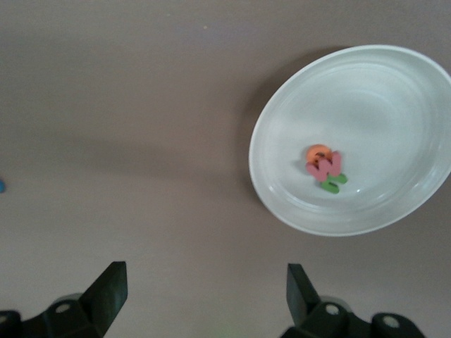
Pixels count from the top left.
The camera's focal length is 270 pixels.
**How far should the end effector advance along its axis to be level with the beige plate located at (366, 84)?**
0.100 metres.

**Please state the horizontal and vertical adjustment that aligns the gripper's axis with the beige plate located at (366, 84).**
Right 0.140 metres and up 0.128 metres.

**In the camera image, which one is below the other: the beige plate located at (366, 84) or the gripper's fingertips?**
The gripper's fingertips.

